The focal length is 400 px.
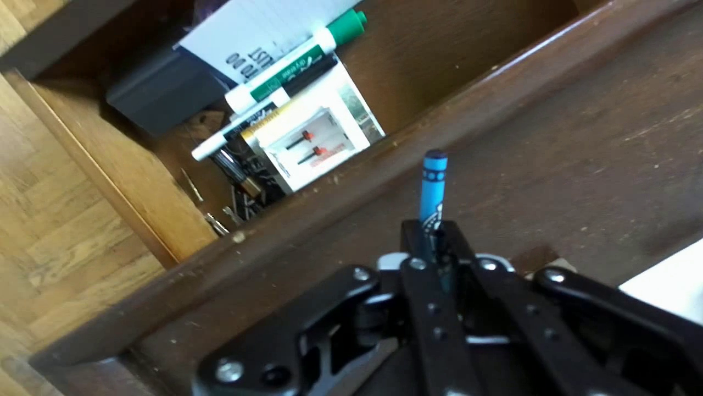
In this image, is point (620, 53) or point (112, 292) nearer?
point (620, 53)

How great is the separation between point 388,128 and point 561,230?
0.152 metres

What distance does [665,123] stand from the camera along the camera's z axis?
9.05 inches

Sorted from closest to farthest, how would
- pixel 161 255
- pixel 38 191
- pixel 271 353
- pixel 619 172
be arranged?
1. pixel 271 353
2. pixel 619 172
3. pixel 161 255
4. pixel 38 191

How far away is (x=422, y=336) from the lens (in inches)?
3.45

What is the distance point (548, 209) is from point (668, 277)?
0.320ft

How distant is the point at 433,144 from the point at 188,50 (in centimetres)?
17.2

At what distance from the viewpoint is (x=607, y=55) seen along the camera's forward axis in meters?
0.210

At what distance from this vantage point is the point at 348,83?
0.320m

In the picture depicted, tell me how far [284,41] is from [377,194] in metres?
0.145

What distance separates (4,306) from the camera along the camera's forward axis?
3.450 ft

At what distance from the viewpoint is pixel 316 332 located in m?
0.097

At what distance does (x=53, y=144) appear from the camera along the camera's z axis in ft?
2.962

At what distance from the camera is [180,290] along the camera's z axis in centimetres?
23.2

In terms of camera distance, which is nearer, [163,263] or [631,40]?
[631,40]

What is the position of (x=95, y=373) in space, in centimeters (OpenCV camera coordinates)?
(-16.5, 11.0, 25.6)

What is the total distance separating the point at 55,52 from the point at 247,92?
11.8 centimetres

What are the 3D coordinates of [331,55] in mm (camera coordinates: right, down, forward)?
(-18, -109, 307)

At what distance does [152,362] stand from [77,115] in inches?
7.06

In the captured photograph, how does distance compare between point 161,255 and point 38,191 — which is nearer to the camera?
point 161,255

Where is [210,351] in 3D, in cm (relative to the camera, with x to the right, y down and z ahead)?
(-10.0, 10.4, 27.7)

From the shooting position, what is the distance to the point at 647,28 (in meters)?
0.205

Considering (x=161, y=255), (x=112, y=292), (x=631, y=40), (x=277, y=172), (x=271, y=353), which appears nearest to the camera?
(x=271, y=353)
